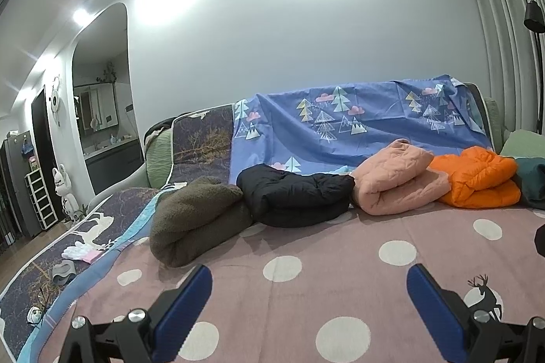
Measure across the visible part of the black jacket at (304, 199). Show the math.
True span ≈ 24.1 cm
Endpoints: (243, 192), (348, 205)
Span in the image = √((348 − 243)² + (205 − 192)²) = 106 px
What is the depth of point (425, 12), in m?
1.085
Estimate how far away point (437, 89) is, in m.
1.094
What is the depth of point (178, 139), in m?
1.334
